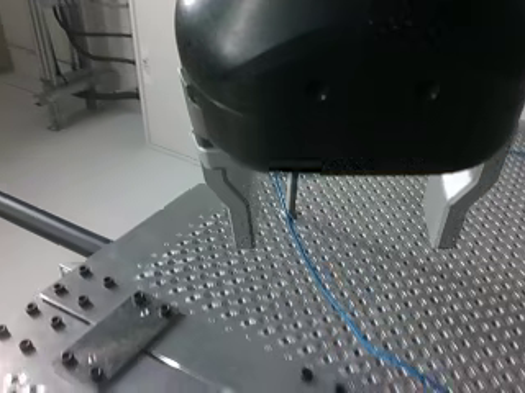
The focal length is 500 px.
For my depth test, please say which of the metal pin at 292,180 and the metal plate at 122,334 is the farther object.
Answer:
The metal pin.
